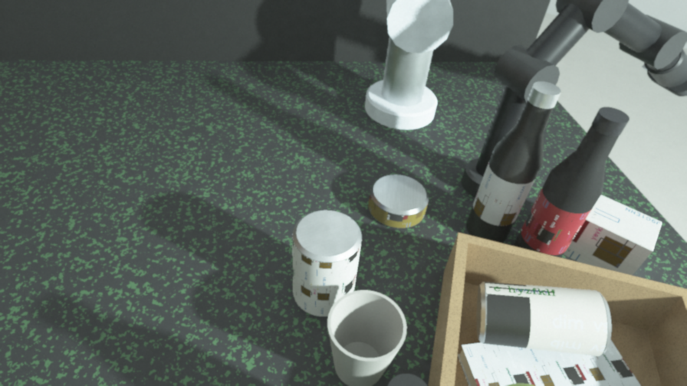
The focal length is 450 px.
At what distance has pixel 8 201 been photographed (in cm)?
62.3

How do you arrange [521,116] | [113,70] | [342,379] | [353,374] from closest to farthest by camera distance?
[353,374], [342,379], [521,116], [113,70]

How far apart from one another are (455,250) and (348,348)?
0.165m

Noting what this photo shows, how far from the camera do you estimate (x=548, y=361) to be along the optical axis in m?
0.477

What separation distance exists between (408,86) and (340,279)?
1.436ft

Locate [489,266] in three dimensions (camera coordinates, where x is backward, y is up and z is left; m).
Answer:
(-0.542, -0.090, -0.178)

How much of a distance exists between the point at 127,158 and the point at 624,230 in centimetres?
72.1

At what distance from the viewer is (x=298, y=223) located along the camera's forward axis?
48.2cm

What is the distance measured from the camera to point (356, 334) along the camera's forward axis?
49.1 cm

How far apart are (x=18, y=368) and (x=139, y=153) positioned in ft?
1.178

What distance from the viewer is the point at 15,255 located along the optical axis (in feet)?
1.826

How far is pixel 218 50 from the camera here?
3.115 ft

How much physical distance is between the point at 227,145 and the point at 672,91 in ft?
2.436

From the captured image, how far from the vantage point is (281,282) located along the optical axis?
0.556 meters

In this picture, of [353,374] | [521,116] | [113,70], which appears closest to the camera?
[353,374]

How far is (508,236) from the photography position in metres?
0.642

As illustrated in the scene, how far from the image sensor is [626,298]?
51.4 cm

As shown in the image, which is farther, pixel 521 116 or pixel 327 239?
pixel 521 116

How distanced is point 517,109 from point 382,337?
34.9 centimetres

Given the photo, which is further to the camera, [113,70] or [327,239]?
[113,70]

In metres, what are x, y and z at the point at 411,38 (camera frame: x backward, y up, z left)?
(-0.713, 0.247, -0.109)

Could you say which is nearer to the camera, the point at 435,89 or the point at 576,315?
the point at 576,315

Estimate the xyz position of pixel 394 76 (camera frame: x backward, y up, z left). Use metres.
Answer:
(-0.786, 0.205, -0.090)
